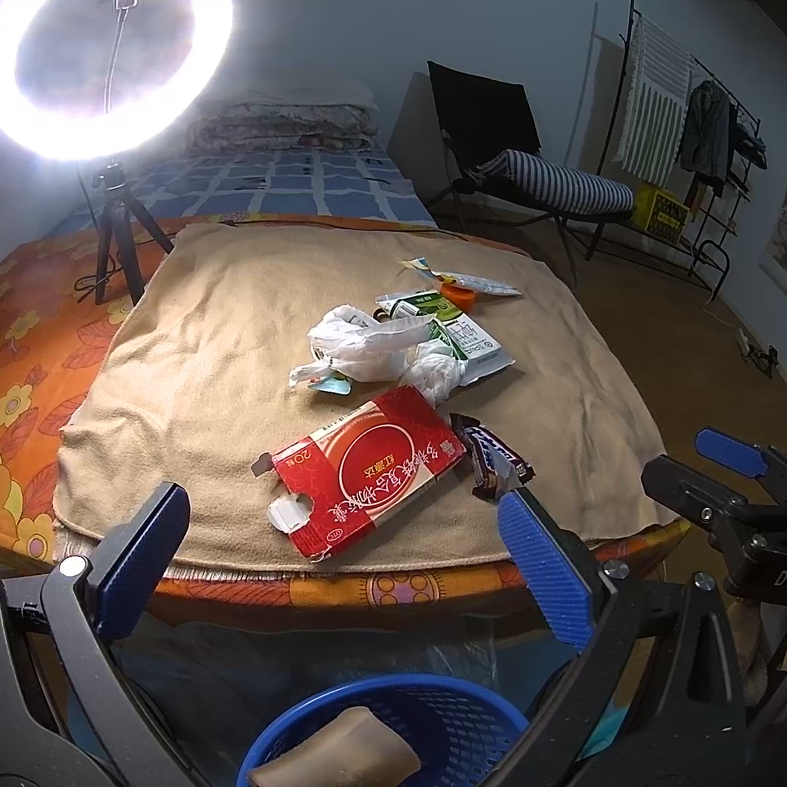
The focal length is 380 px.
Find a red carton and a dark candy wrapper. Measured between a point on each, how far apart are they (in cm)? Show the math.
Red carton: pixel (367, 463), depth ≈ 27.8 cm
Dark candy wrapper: pixel (501, 468), depth ≈ 27.8 cm
Difference across the image ≈ 11.1 cm
Depth difference = 27.8 - 27.8 = 0.0 cm
Total distance = √(difference across the image² + depth difference²) = √(11.1² + 0.0²) = 11.1 cm
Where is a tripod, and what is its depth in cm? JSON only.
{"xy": [121, 206], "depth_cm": 33.5}
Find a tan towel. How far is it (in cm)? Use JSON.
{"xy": [188, 397], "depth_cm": 32.6}
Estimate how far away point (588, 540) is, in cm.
25.9
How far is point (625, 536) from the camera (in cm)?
26.4
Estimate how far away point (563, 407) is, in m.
0.360
